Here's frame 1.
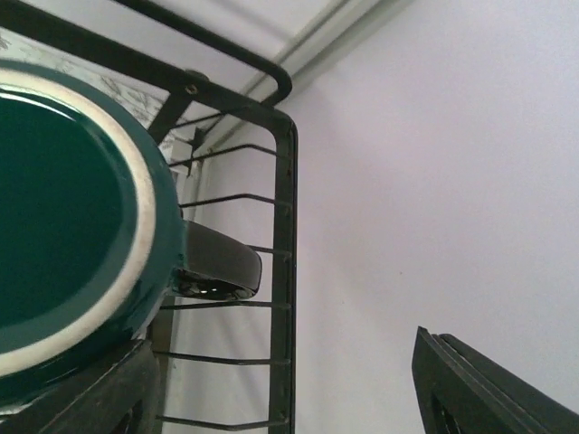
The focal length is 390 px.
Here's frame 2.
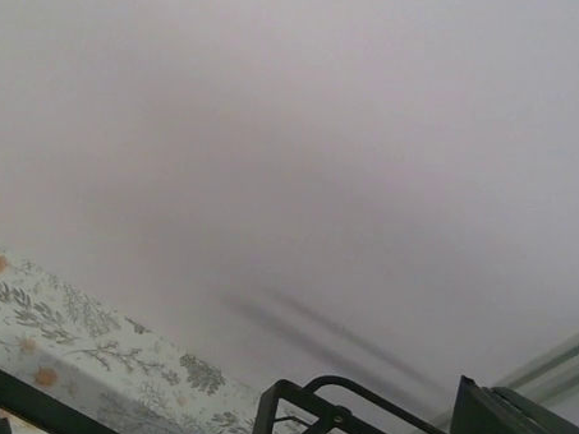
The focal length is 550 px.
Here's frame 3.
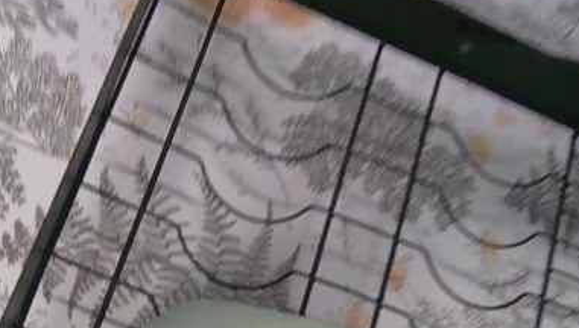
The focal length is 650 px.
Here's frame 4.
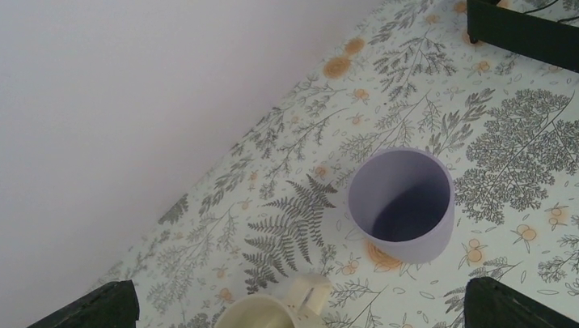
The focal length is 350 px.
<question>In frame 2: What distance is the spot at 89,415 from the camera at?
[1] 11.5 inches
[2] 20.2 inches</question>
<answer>2</answer>
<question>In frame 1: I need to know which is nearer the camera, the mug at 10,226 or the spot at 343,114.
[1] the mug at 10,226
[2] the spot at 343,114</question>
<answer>1</answer>
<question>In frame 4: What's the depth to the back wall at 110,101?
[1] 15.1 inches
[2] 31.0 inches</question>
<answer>1</answer>
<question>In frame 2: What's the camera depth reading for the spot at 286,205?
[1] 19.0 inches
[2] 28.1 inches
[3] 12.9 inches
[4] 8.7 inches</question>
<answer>1</answer>
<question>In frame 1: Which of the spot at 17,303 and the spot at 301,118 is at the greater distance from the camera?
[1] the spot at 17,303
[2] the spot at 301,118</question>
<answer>2</answer>
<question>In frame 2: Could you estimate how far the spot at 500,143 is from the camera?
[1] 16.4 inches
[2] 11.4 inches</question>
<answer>1</answer>
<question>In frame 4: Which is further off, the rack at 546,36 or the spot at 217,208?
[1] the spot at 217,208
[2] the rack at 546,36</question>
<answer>1</answer>
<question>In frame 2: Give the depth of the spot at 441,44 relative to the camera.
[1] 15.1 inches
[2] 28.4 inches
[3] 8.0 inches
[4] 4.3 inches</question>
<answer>1</answer>
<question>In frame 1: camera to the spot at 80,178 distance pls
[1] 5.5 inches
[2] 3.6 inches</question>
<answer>2</answer>
